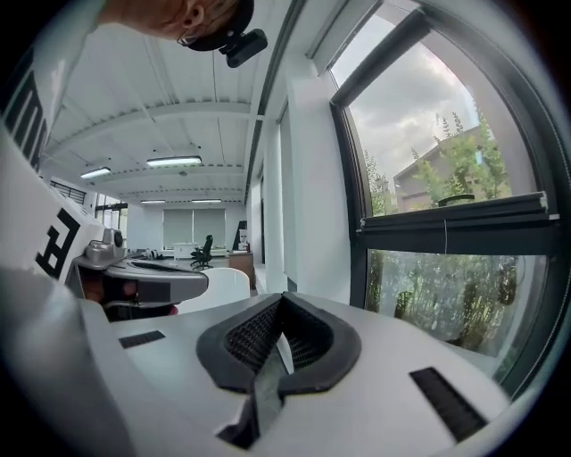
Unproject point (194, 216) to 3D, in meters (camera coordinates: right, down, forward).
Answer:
(-3.175, -0.353, 4.354)

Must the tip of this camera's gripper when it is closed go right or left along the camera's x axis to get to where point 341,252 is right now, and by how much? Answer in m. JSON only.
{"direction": "right", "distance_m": 0.264}

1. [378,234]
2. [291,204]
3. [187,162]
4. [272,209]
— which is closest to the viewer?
[378,234]

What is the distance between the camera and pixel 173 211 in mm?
4129

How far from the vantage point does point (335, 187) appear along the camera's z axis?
0.59m

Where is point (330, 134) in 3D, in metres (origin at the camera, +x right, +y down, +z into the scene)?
(0.246, -0.483, 0.613)

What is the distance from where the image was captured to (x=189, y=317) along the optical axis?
0.183ft

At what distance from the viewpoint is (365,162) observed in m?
0.60

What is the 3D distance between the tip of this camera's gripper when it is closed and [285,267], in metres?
1.29

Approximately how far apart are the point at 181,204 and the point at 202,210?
0.83m

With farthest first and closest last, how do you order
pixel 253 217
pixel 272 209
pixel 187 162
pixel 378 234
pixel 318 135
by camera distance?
pixel 253 217 > pixel 187 162 > pixel 272 209 > pixel 318 135 > pixel 378 234

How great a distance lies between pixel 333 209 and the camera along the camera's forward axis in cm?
57.4

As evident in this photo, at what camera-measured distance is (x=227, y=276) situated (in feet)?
4.69

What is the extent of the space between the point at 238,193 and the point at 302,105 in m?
4.24

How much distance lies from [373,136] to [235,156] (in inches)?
116.26

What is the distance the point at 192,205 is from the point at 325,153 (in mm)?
5126

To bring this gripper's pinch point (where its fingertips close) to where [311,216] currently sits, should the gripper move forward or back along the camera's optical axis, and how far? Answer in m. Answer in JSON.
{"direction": "forward", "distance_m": 0.427}

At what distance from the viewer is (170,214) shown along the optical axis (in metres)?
4.10

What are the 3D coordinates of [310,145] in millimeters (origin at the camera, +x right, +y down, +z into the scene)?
(124, -366, 559)

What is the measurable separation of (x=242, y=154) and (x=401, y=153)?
3.02 meters

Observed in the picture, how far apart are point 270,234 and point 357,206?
96.4 centimetres

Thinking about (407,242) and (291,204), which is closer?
(407,242)

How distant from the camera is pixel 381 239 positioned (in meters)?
0.48

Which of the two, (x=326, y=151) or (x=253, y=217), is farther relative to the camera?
(x=253, y=217)

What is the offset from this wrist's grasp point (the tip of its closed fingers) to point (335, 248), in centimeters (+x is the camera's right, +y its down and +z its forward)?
(23.4, 4.4, 45.8)

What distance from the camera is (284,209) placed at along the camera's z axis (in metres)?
1.37

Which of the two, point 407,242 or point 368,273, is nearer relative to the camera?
point 407,242
